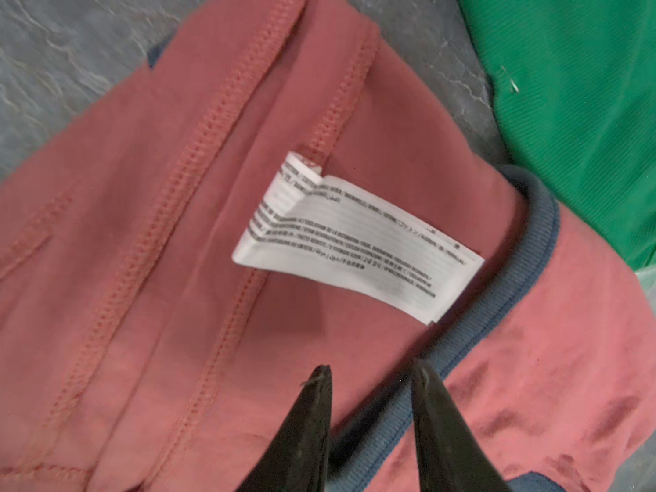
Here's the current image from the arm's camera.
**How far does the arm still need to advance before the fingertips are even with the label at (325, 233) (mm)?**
17 millimetres

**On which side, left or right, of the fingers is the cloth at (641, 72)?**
right

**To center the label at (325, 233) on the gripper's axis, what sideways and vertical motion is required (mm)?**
15 millimetres to the left, then 44 millimetres up

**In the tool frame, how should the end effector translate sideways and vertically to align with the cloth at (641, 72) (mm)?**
131 millimetres to the right, then 84 millimetres up

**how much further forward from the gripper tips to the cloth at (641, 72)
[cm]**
9.6 centimetres

